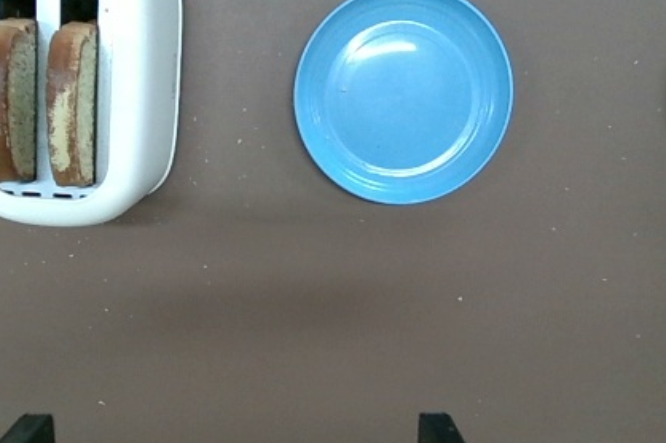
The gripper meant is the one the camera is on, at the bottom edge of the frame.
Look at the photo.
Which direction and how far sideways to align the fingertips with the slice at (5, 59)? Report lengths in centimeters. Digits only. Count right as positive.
-15.2
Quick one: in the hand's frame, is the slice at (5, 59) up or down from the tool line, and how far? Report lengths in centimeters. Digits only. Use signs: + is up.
12.3
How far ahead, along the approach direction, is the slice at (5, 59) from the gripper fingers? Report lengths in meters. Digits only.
0.212
